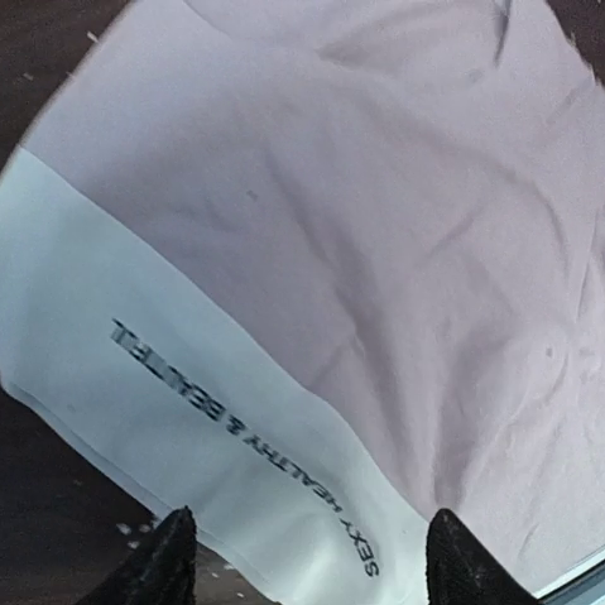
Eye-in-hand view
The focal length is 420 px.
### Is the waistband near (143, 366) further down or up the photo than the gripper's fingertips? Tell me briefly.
The waistband near (143, 366) is further up in the photo.

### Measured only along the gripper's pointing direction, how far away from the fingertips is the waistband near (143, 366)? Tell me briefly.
56mm more.

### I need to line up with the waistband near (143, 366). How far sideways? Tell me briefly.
Looks like 59mm to the left.

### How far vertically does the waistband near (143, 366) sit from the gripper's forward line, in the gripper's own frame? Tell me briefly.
Moving 11mm up aligns it.

